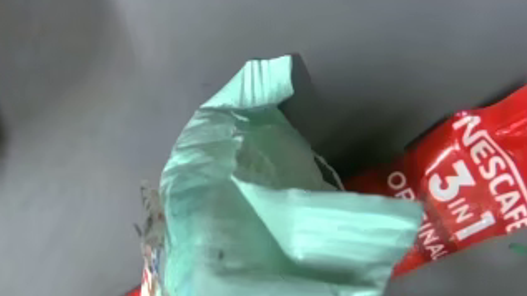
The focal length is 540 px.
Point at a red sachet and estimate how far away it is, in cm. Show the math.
Location: (499, 172)
Edge pixels: (449, 118), (501, 235)
Apparent size = sqrt((501 - 449)**2 + (235 - 118)**2) = 128 px
True size ~ 2.7 cm
Depth = focal length * true size / apparent size = 540 * 2.7 / 128 = 11.4 cm
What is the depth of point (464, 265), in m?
0.129
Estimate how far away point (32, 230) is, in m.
0.136
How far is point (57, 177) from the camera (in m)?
0.129
